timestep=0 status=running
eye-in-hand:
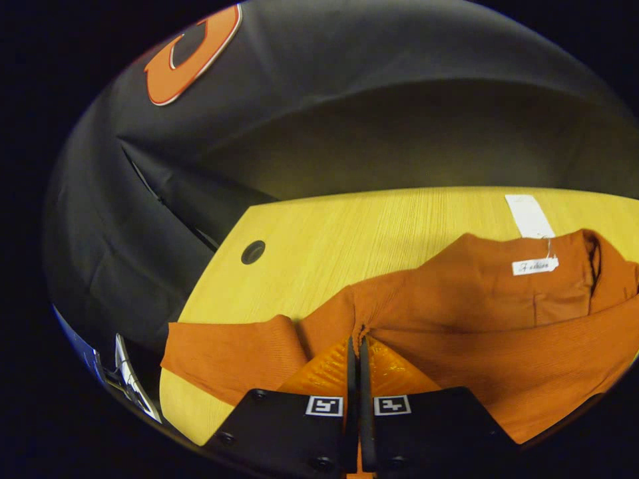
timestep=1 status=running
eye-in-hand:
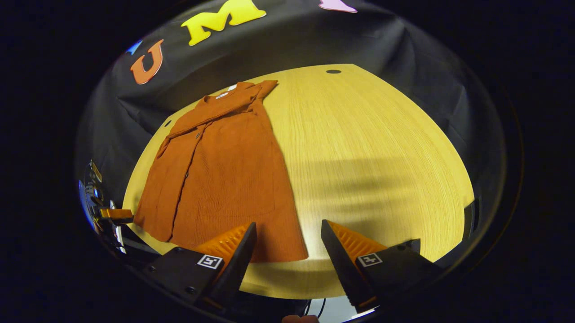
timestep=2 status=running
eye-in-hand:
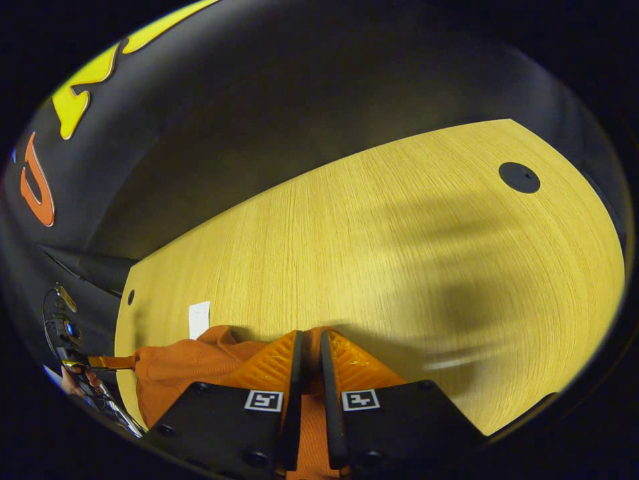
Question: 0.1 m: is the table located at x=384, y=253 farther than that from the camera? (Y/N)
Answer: Y

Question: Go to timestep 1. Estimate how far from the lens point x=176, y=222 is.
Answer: Around 0.183 m

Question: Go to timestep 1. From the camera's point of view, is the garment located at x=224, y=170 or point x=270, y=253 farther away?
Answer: The garment located at x=224, y=170

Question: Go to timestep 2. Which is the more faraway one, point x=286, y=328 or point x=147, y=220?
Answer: Point x=147, y=220

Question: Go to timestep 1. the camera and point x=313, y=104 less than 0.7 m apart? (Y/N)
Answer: Y

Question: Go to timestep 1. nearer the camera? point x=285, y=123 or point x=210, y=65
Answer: Point x=285, y=123

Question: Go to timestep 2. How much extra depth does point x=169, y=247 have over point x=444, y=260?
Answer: Around 0.224 m

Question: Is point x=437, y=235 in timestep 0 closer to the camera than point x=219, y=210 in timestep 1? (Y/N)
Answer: N

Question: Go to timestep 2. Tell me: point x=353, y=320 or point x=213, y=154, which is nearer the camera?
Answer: Point x=353, y=320

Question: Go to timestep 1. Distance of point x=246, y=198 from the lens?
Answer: Around 0.186 m

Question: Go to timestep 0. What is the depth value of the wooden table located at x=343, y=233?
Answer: Around 0.290 m

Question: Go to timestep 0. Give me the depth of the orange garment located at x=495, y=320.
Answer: Around 0.120 m

